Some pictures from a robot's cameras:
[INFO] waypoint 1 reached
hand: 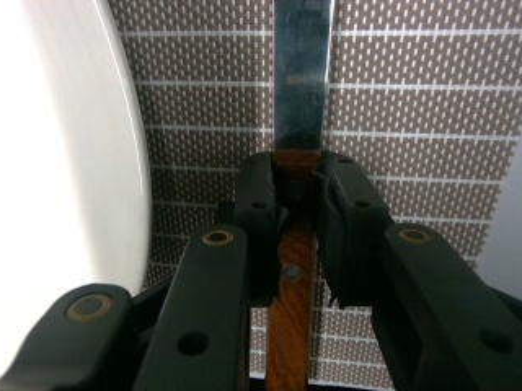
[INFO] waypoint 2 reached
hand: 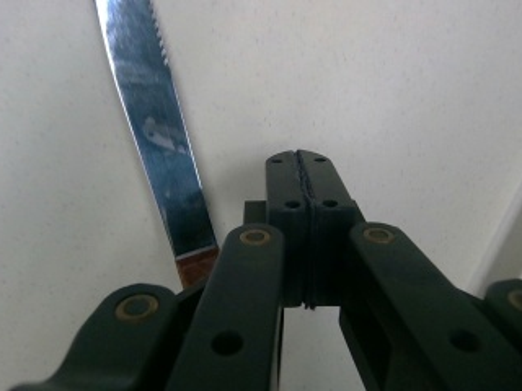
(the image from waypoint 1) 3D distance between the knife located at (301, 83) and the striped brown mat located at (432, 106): 35 mm
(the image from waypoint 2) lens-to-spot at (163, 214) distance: 108 mm
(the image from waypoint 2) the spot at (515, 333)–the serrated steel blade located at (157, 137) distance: 95 mm
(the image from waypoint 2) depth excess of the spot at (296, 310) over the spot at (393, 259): 53 mm
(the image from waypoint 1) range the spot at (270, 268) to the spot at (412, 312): 30 mm
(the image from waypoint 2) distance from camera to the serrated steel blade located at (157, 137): 106 mm
